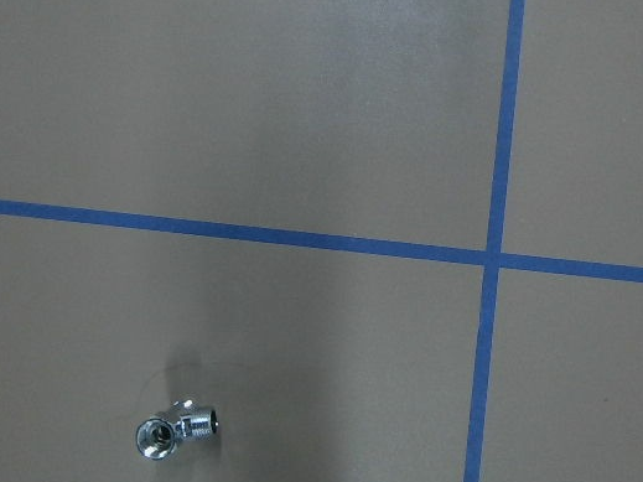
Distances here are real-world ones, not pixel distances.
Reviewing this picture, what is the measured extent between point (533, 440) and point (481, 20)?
0.949 feet

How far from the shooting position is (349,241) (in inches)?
15.55

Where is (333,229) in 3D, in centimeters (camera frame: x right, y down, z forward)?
(0.9, -0.8, 39.6)

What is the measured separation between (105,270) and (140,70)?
145 mm

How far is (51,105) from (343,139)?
0.213 metres

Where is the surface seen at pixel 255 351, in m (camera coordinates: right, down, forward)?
(-0.045, 0.076, 0.396)

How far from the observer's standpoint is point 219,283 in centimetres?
39.9

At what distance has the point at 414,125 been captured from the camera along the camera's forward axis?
1.298 feet

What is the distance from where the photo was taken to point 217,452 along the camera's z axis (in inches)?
15.52

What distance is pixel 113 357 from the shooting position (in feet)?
1.318

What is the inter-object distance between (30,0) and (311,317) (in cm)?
31.0

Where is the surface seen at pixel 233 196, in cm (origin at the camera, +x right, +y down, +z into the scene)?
(-6.2, -3.1, 40.2)

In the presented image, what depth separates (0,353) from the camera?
1.335 feet

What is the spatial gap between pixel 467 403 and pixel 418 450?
0.046 metres

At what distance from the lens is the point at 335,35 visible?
40.2 cm

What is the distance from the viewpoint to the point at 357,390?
0.390m

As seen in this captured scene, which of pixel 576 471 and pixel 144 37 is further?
pixel 144 37

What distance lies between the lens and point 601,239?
0.384m

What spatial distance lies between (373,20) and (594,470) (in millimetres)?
340
